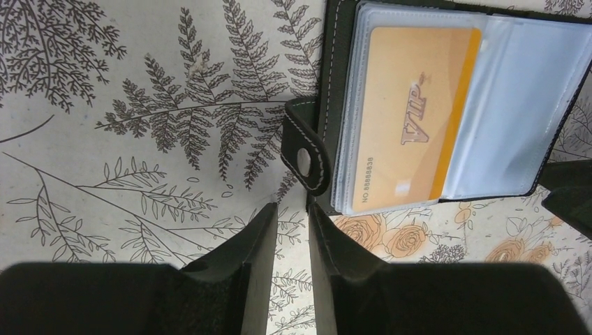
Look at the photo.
1. If air were blown at the card holder located at (504, 132) from the photo's middle outward, which way would the card holder located at (504, 132) be pushed, left or right?
right
2. Which way, right or left, should you tell someone standing behind the camera and facing the same way to turn so the card holder located at (504, 132) is straight ahead?
right
